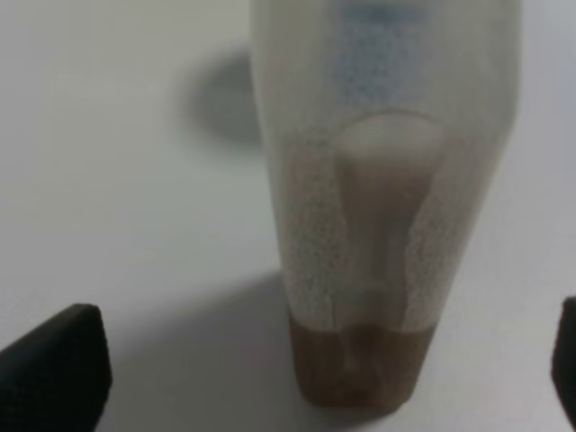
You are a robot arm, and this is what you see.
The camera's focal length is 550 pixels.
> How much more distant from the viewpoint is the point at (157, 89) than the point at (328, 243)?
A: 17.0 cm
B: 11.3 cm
A
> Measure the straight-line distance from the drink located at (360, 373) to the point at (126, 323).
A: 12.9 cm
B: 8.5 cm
B
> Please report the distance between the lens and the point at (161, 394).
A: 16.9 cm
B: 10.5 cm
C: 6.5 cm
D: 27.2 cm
A
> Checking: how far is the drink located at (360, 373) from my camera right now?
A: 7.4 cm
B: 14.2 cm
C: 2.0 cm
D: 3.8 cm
B
